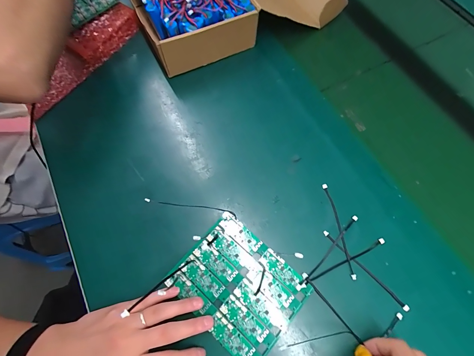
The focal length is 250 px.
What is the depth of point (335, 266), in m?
0.320
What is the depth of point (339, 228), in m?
0.339
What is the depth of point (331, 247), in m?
0.327
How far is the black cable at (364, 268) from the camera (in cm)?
32.4
